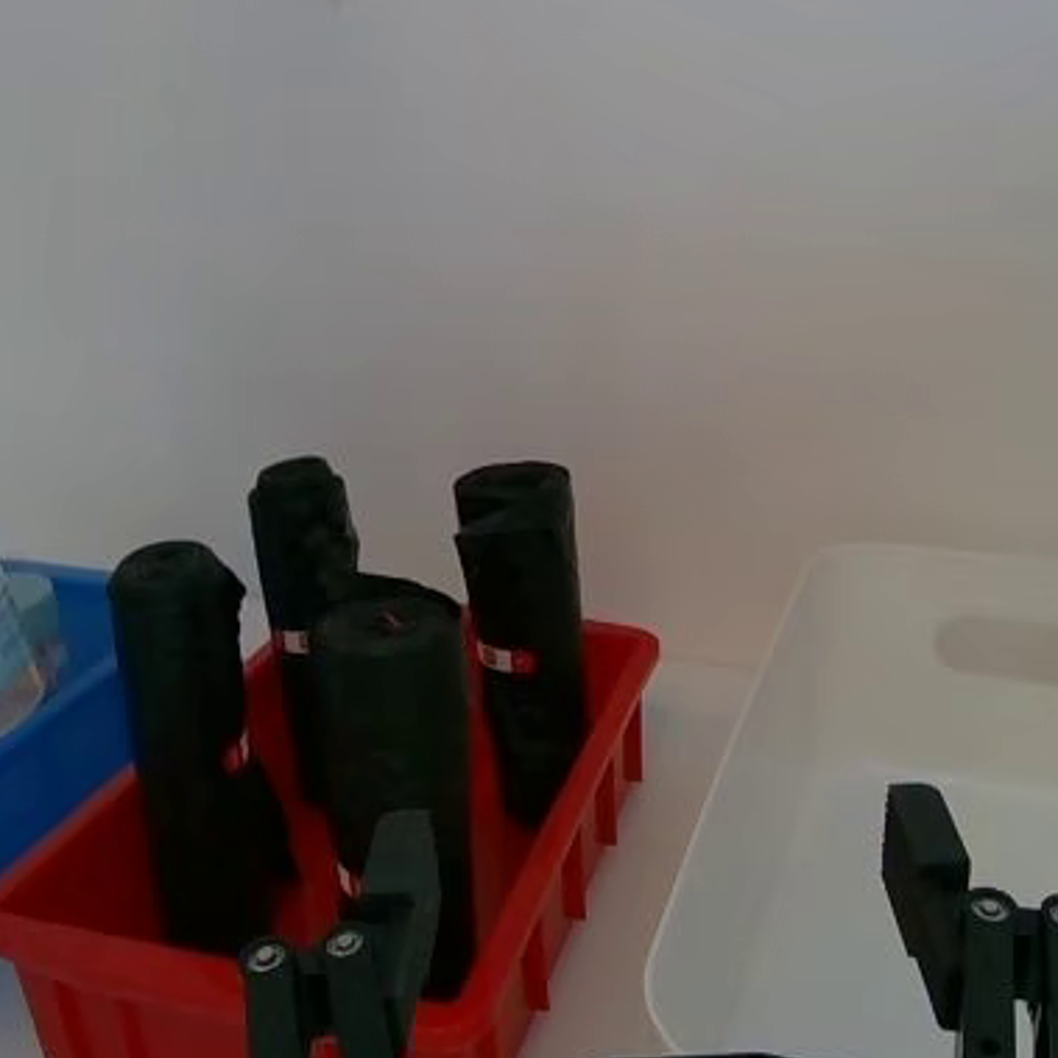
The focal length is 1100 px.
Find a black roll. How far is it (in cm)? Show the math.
Location: (221, 852)
Endpoints: (134, 760), (244, 739)
Span in the image = √((244 - 134)² + (760 - 739)²) = 112 px
Physical span ≈ 3.7 cm
Depth = focal length × physical span / span in the image = 1100 × 3.7 / 112 = 36.3 cm
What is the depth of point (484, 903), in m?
0.45
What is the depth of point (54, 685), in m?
0.54
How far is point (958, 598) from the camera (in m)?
0.49
